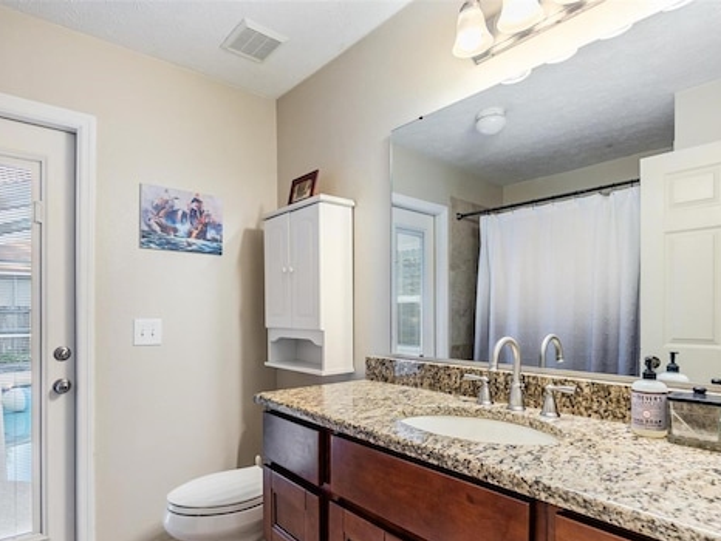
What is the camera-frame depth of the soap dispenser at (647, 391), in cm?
101.6
